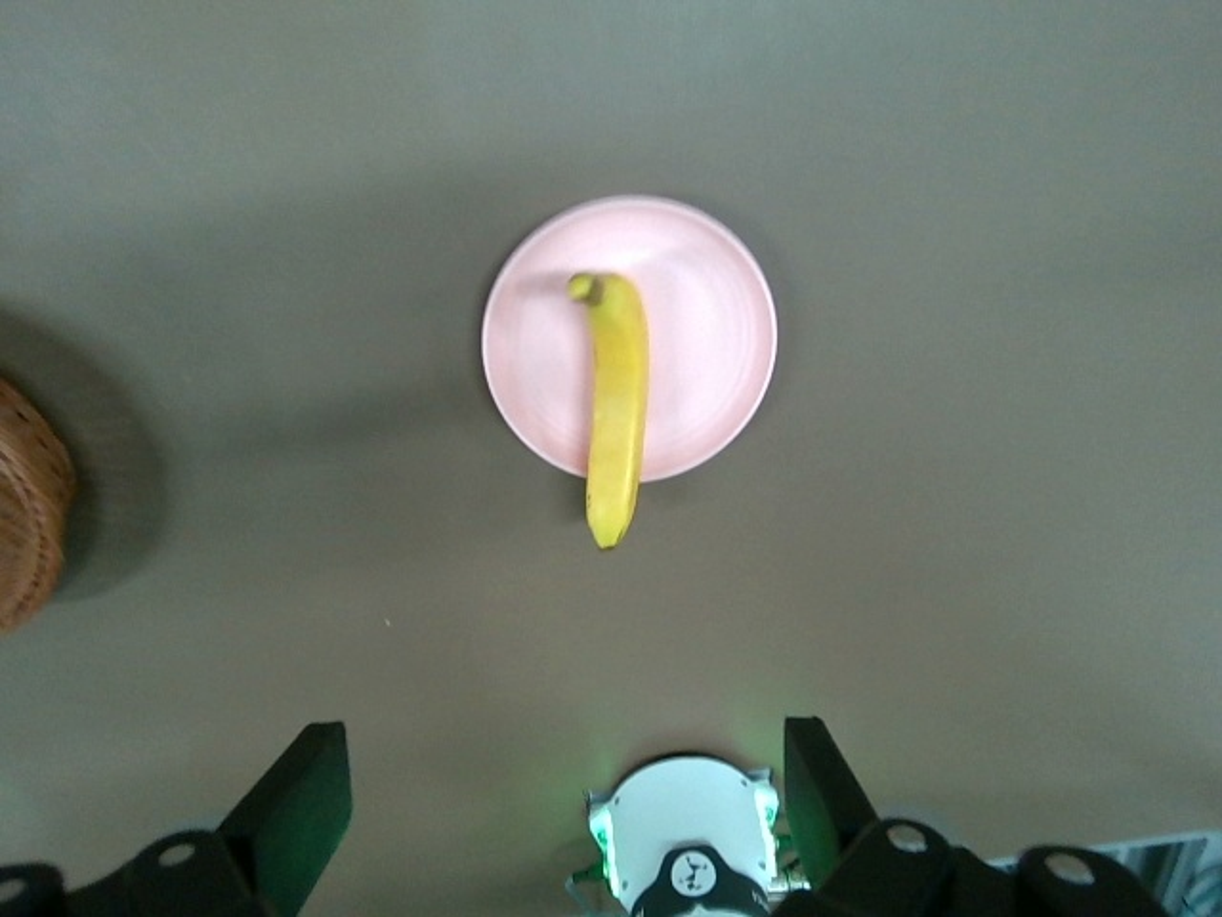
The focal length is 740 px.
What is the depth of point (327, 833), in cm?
13.7
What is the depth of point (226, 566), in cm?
58.1
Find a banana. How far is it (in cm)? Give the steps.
Location: (608, 295)
Endpoints: (604, 273), (626, 530)
Size in the image = sqrt((626 - 604)^2 + (530 - 273)^2) = 258 px
Physical size ≈ 17.5 cm
Distance = focal length * physical size / size in the image = 740 * 17.5 / 258 = 50.2 cm
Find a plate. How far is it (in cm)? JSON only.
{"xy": [707, 297], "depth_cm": 49.6}
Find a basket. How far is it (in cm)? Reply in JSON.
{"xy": [35, 467], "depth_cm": 46.7}
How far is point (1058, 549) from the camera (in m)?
0.62
